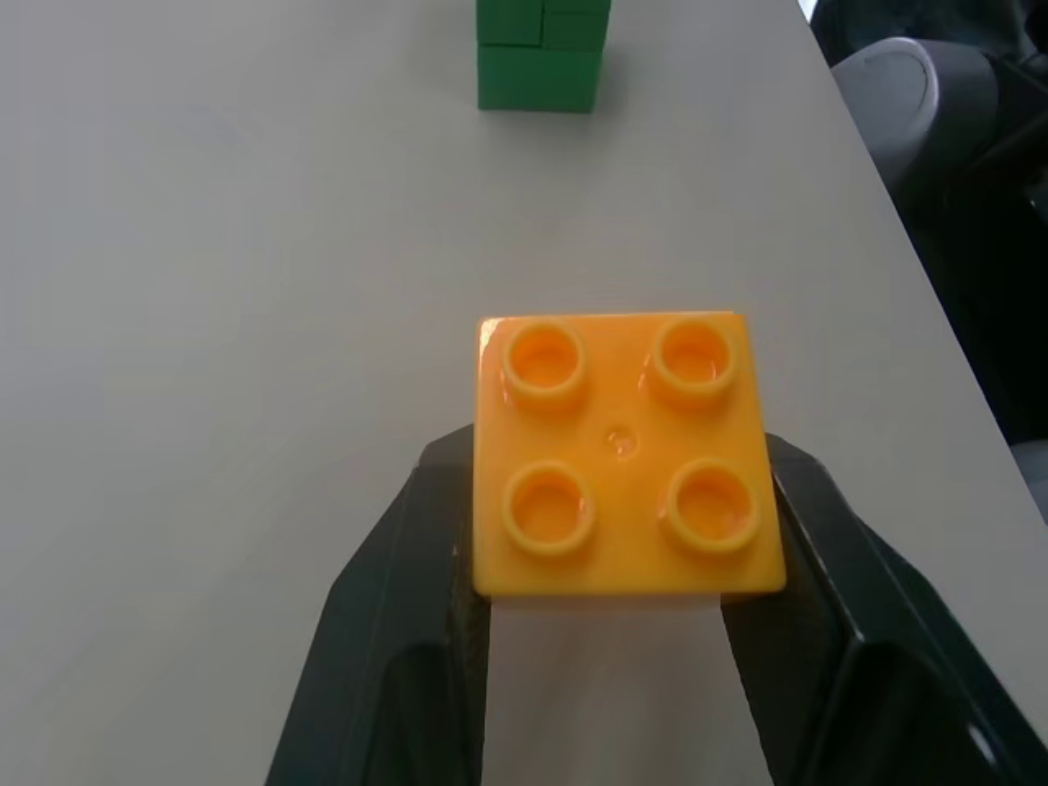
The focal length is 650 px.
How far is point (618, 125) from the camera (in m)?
0.179
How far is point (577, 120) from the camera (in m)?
0.179
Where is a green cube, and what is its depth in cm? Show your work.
Pixel: (541, 81)
Edge pixels: (479, 77), (599, 81)
Span in the image = √((599 - 479)² + (81 - 77)²) = 120 px
Physical span ≈ 3.2 cm
Depth = focal length · physical span / span in the image = 650 · 3.2 / 120 = 17.3 cm
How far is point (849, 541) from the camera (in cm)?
6.7
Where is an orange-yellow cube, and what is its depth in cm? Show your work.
Pixel: (624, 474)
Edge pixels: (475, 457), (764, 452)
Span in the image = √((764 - 475)² + (457 - 452)²) = 289 px
Physical span ≈ 3.3 cm
Depth = focal length · physical span / span in the image = 650 · 3.3 / 289 = 7.4 cm
